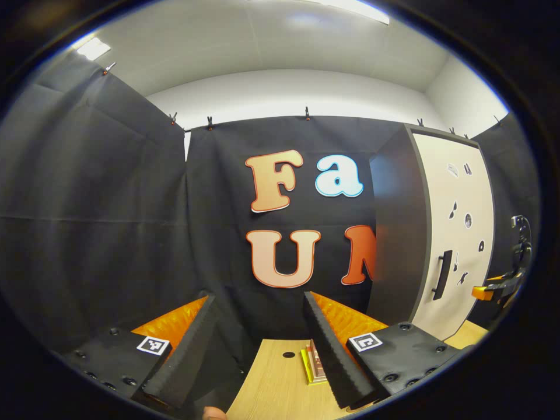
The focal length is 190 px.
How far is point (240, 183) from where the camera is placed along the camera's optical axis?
2.999 ft

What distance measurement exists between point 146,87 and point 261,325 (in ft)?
9.833

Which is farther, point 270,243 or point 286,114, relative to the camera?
point 286,114

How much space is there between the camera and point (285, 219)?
0.869 m

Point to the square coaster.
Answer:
(313, 364)

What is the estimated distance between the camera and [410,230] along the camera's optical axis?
43.0 centimetres

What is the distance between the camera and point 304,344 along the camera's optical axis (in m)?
0.716

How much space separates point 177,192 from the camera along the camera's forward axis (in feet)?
2.571

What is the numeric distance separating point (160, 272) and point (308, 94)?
1.596 metres

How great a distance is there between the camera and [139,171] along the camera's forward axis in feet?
1.761

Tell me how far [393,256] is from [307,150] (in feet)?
2.311

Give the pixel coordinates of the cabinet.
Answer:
(459, 233)

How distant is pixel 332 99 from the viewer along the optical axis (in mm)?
1177

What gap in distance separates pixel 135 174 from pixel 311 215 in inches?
30.35

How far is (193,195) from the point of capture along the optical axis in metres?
0.876

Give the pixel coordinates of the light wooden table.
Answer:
(276, 385)

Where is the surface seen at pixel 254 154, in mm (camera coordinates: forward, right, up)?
(939, -128, 331)

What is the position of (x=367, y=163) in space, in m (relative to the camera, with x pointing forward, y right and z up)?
(0.887, 0.473, 0.279)

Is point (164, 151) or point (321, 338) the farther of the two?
point (164, 151)

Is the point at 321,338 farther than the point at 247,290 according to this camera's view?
No
